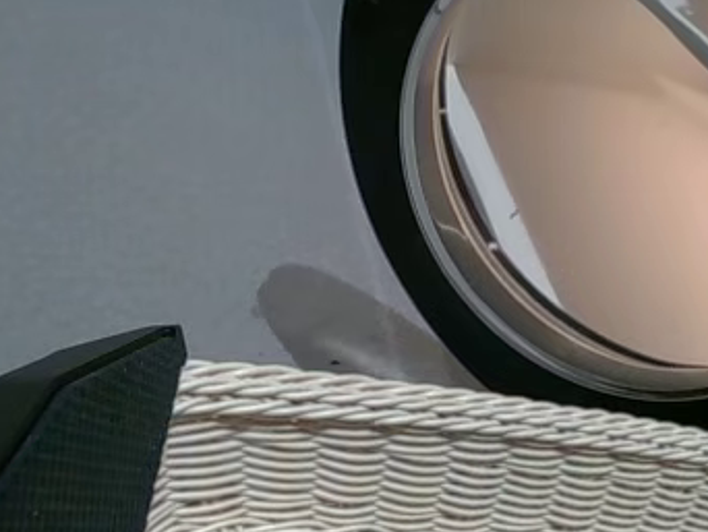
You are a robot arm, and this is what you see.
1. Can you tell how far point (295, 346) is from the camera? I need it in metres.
0.754
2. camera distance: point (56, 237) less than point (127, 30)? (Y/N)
Y
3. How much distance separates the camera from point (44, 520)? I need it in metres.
0.080
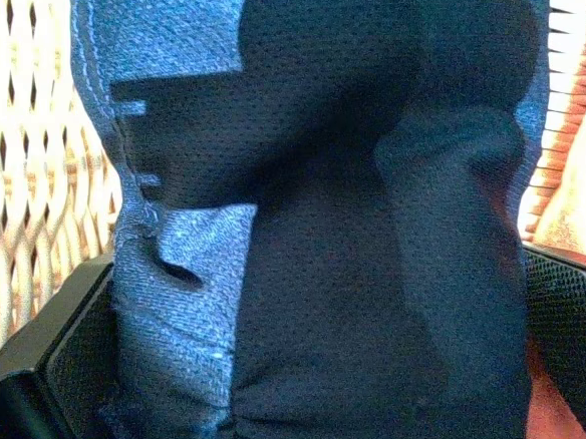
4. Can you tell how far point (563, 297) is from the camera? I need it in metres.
0.083
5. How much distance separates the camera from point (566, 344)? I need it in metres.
0.083
